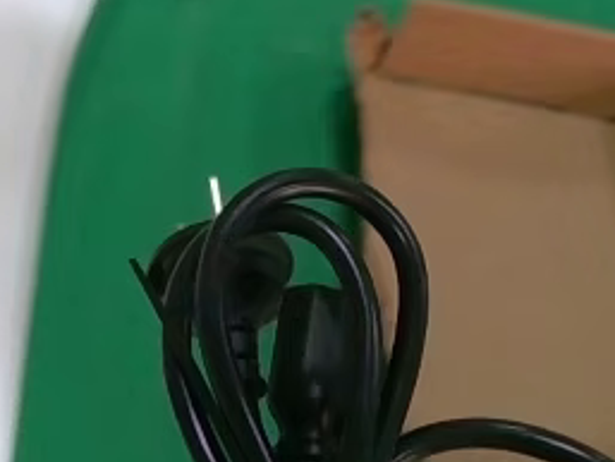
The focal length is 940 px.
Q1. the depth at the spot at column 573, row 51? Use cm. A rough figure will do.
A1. Around 51 cm

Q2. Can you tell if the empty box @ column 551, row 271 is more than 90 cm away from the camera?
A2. No

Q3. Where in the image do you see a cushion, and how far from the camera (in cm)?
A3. Not in the image

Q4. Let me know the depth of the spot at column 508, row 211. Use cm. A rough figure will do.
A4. Around 50 cm

